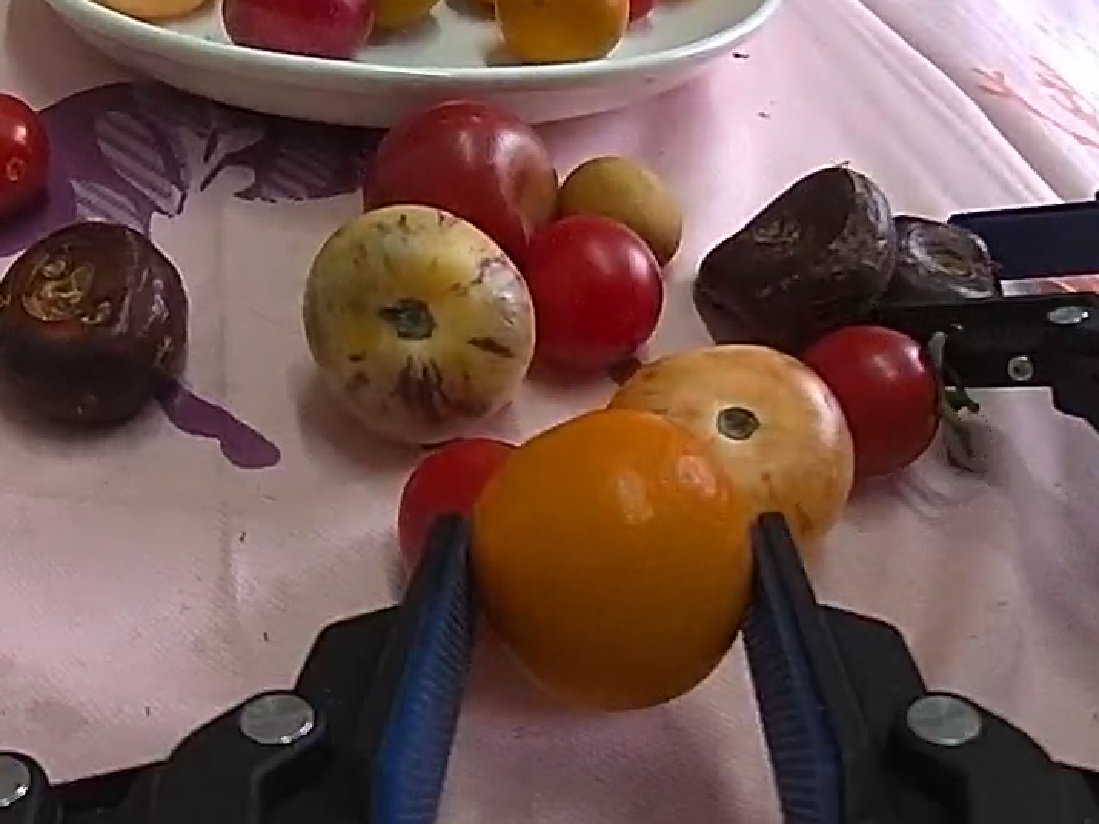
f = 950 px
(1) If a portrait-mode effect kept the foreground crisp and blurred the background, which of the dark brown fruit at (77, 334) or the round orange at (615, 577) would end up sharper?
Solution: the round orange
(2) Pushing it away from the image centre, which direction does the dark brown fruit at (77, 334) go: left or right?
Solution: left
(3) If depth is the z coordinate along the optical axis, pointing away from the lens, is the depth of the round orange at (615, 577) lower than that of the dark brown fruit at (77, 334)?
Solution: yes
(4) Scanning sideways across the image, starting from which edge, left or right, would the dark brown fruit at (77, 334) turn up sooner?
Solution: left
